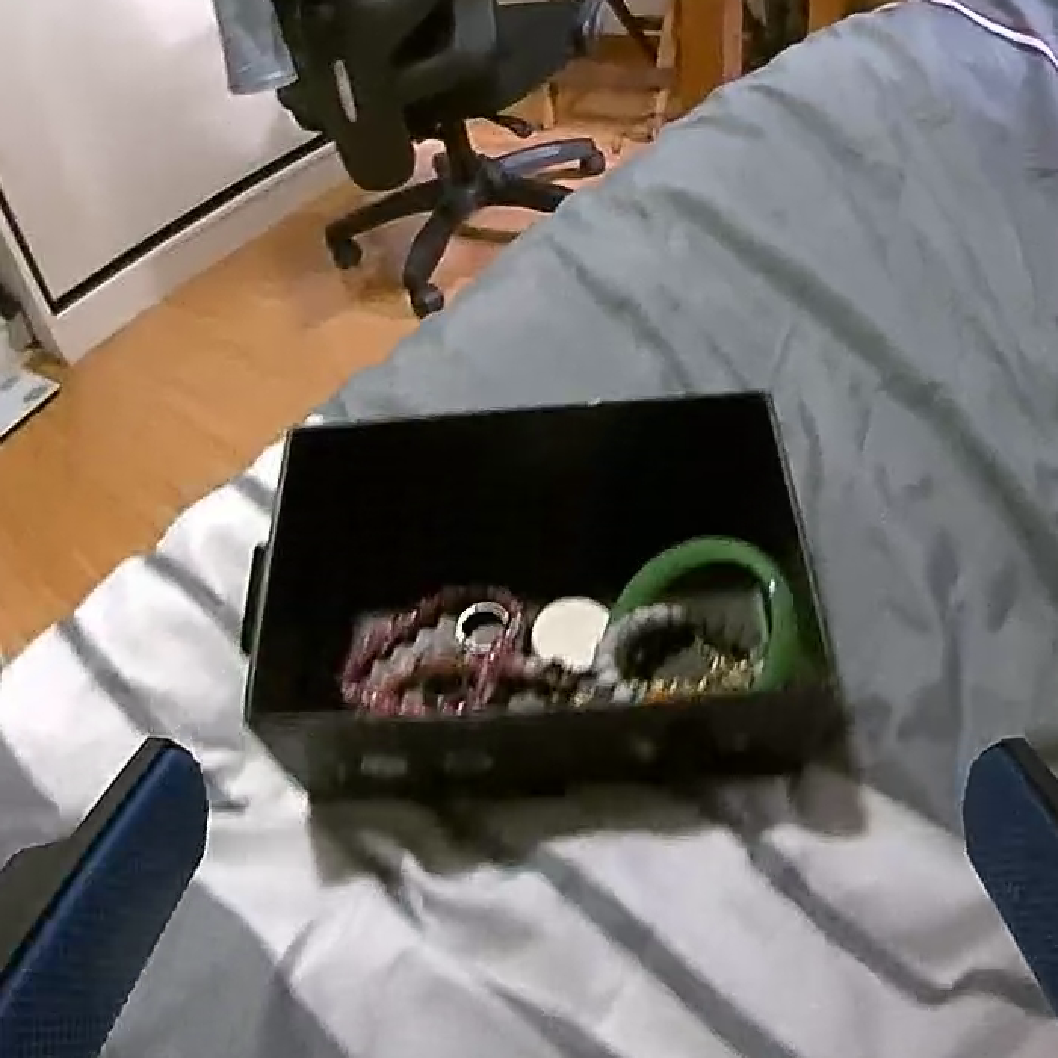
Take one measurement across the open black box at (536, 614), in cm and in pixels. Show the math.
Actual size ≈ 13.2 cm
Endpoints: (520, 410), (551, 795)
Size in pixels = √((551 − 520)² + (795 − 410)²) = 386 px
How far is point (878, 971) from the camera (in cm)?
23.7
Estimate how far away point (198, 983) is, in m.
0.229
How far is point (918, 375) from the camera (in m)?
0.367
